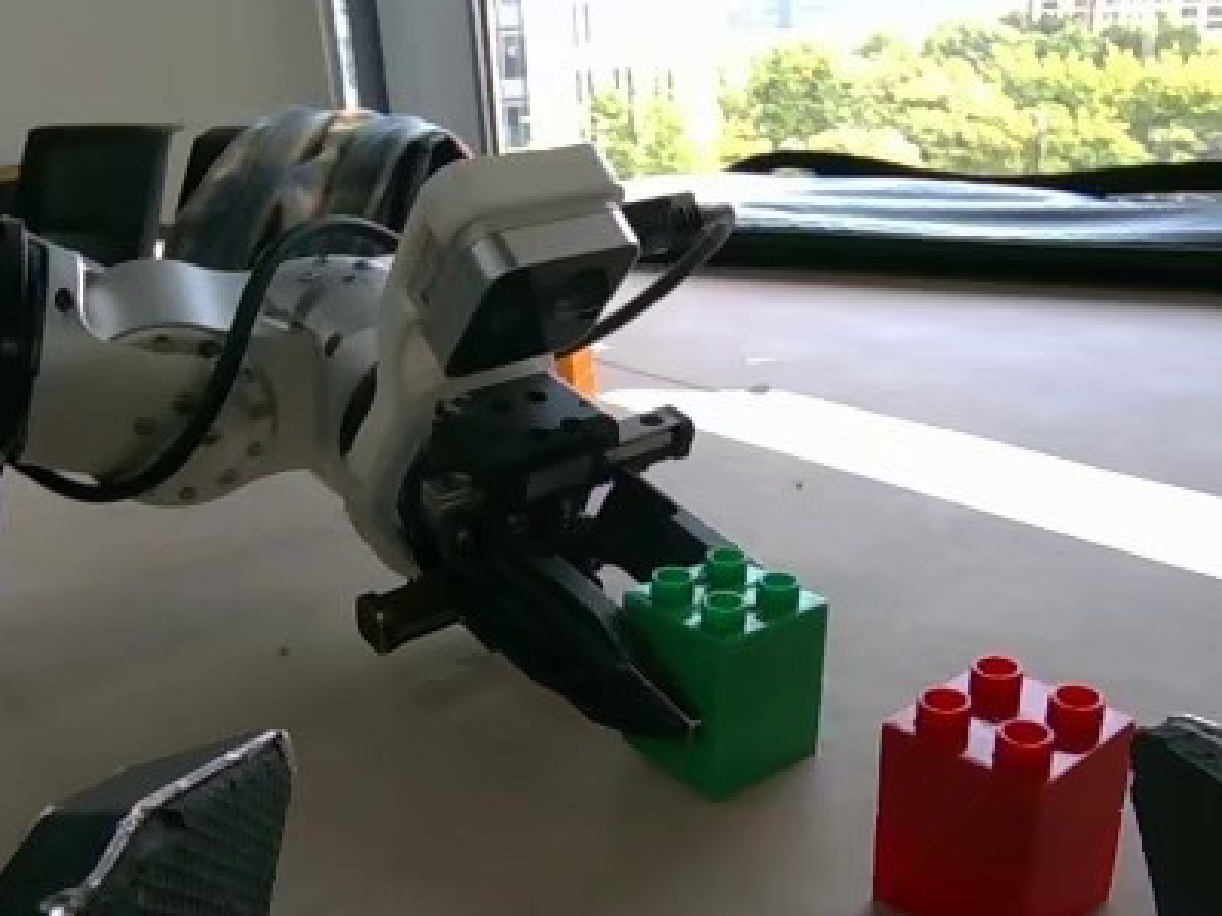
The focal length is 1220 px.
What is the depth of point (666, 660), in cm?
25.2
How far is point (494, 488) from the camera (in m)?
0.275
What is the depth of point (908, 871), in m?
0.211
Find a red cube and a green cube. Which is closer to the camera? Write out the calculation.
Red cube: pixel (1006, 770), depth: about 18.5 cm
Green cube: pixel (727, 629), depth: about 24.2 cm
Compare the depths: 18.5 < 24.2
Answer: red cube
